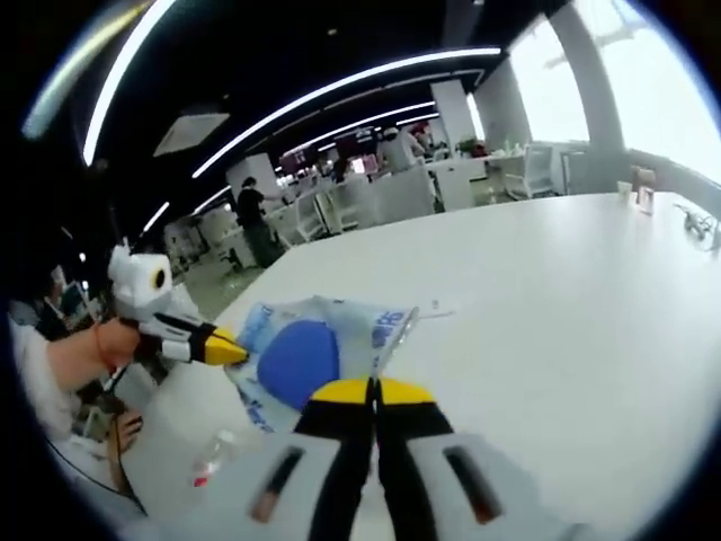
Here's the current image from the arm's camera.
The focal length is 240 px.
What's the camera's distance to the point at (177, 281)? 420 centimeters
What's the camera depth reading for the point at (474, 120)? 435 centimeters
Which is closest to the camera between the point at (388, 237) and the point at (233, 139)? the point at (388, 237)
Please report the distance between the lens and the point at (464, 429). 21 centimeters
Which is nearer in depth, the point at (553, 205) or the point at (310, 91)? the point at (553, 205)
